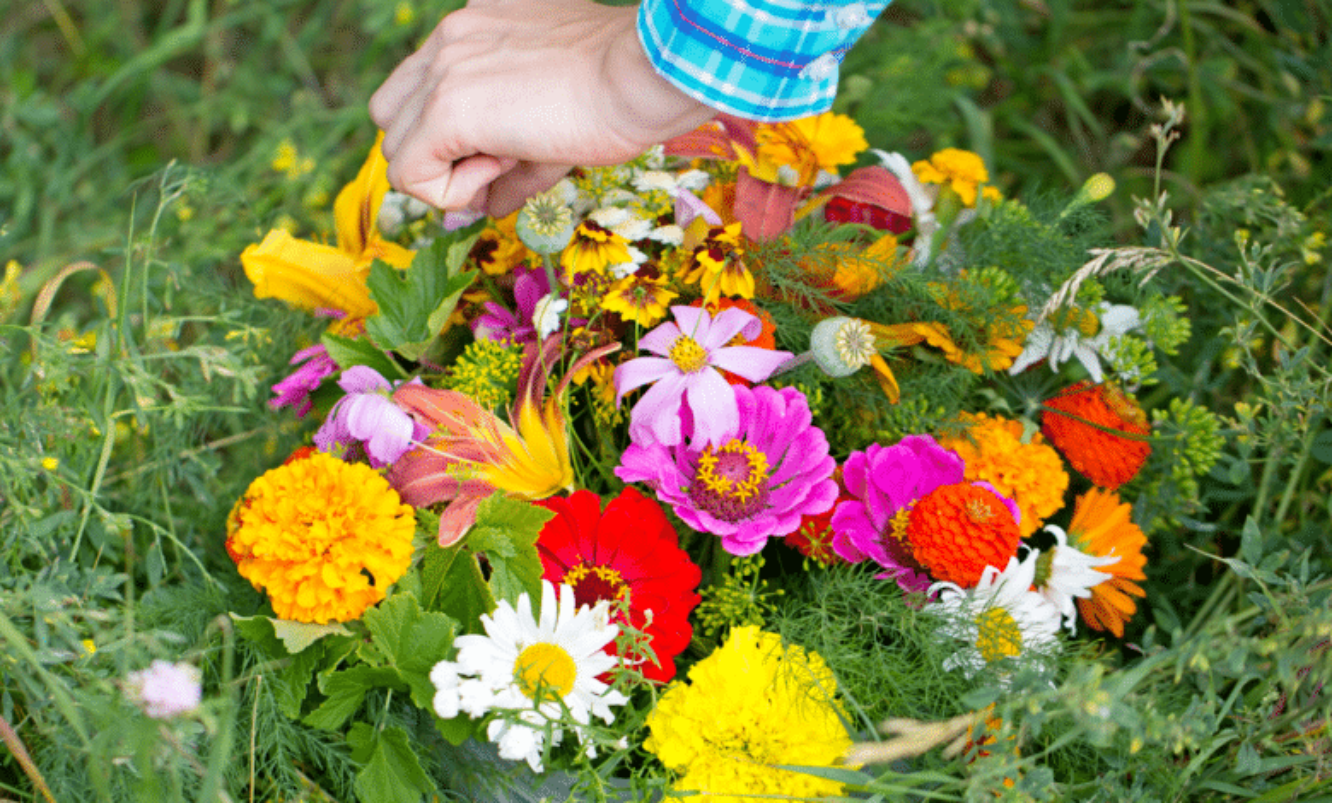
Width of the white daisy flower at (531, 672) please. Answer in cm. 6.6 centimetres
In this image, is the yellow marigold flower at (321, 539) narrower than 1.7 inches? No
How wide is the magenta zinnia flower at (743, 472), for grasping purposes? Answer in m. 0.076 metres
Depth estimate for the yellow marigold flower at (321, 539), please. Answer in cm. 45.4 centimetres
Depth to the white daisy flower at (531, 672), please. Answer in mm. 455 millimetres
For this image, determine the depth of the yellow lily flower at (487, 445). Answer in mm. 485 millimetres
